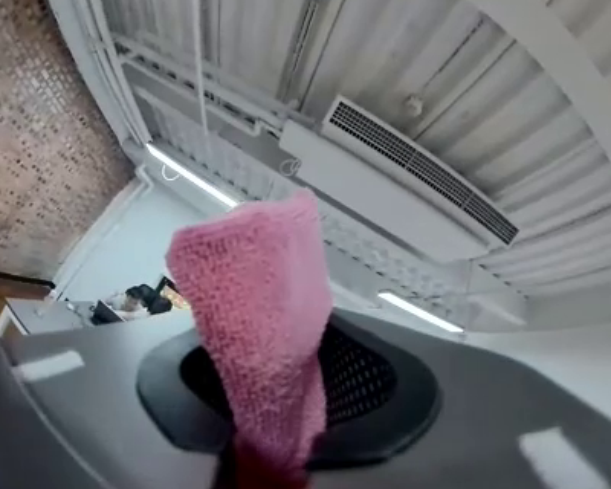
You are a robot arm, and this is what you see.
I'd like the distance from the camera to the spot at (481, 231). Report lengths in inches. 49.2 in
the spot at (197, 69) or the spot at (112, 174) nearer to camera The spot at (197, 69)
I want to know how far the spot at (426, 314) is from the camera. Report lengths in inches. 90.8 in
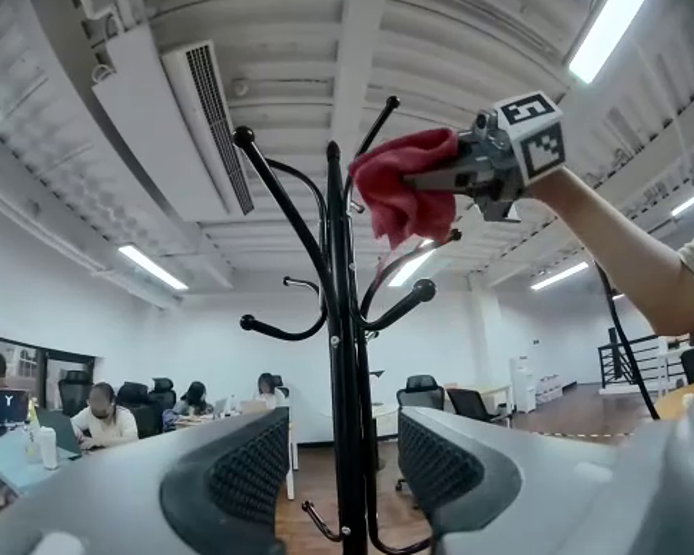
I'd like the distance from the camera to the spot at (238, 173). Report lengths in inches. 58.3 in
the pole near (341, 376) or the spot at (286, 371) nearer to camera The pole near (341, 376)
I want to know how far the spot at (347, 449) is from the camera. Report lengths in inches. 7.8 in
